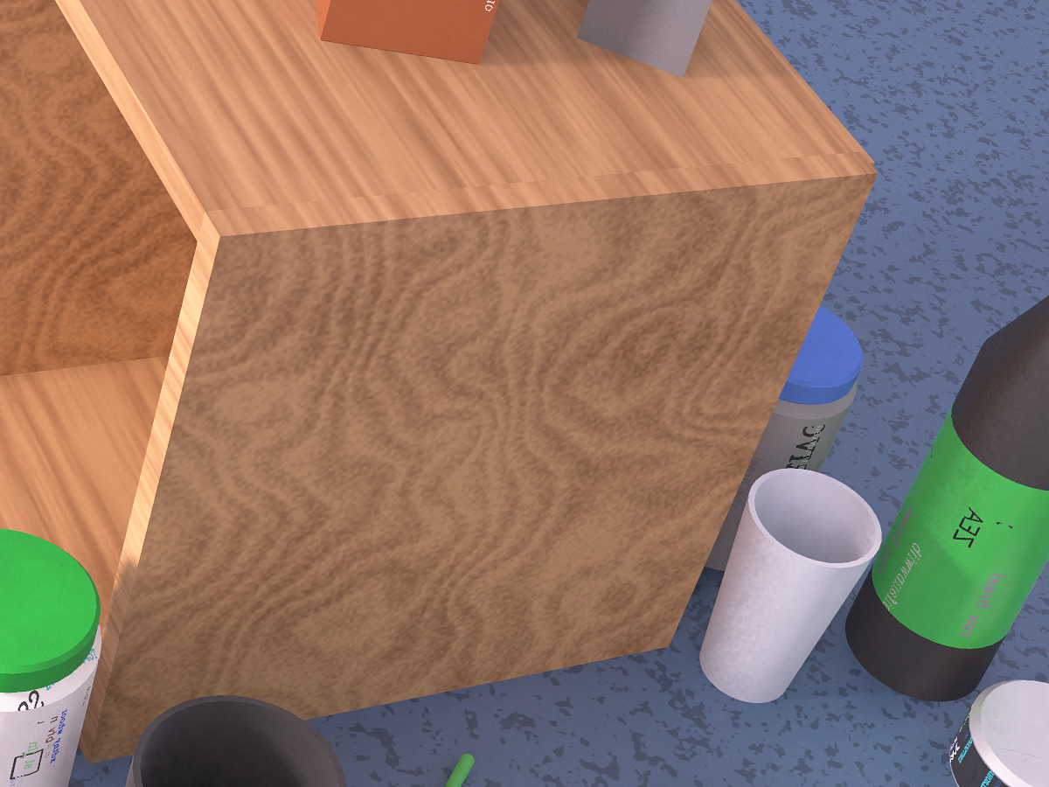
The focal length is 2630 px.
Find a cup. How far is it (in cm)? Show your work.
Pixel: (784, 584)
Opposite edges: (709, 678), (838, 481)
Span in the image = √((838 - 709)² + (678 - 481)²) = 235 px
True span ≈ 11.8 cm
Depth = focal length × true span / span in the image = 2630 × 11.8 / 235 = 132.1 cm
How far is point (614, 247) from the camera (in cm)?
108.1
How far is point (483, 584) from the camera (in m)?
1.20
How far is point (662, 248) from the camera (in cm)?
109.6
